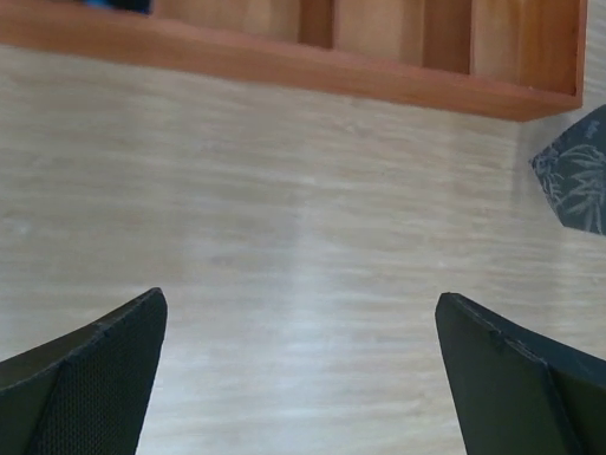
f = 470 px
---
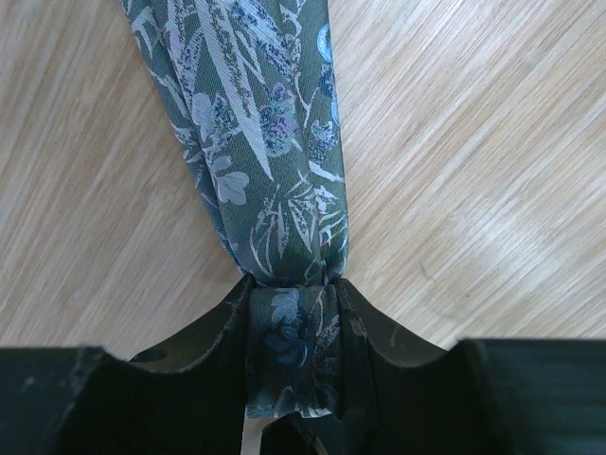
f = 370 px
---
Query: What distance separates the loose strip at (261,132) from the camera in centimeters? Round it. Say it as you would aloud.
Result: Eleven centimetres
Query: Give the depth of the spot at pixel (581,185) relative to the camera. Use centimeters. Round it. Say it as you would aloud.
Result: Fifteen centimetres
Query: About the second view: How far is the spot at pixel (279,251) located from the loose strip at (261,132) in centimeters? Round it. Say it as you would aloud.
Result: Four centimetres
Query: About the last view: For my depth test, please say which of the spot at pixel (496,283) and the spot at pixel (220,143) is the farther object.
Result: The spot at pixel (496,283)
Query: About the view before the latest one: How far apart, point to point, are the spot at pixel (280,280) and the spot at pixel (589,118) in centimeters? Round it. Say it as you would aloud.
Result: Twenty-one centimetres
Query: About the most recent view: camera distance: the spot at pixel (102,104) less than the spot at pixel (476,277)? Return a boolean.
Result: True
